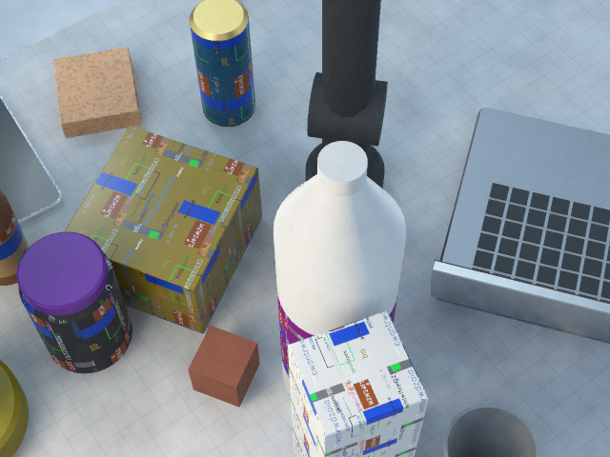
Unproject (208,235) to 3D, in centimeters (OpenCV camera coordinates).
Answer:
(-8.1, 0.6, 84.8)

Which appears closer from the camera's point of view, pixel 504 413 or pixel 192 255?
pixel 504 413

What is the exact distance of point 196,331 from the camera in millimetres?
893

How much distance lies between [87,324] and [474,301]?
31.4cm

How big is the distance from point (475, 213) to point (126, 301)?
32.7cm

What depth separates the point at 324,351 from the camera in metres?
0.661

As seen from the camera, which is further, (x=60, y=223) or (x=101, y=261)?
(x=60, y=223)

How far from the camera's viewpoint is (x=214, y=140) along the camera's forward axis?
1.001m

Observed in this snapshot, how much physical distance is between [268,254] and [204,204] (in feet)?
0.317

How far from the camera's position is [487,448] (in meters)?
0.808

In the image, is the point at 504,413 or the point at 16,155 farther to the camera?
the point at 16,155

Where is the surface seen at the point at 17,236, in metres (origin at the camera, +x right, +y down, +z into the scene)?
(-0.249, 0.007, 0.881)

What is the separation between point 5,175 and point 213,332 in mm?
281

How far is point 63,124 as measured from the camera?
0.984 m

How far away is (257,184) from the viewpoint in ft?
2.954

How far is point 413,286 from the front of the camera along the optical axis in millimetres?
915

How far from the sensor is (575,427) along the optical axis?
2.770 feet

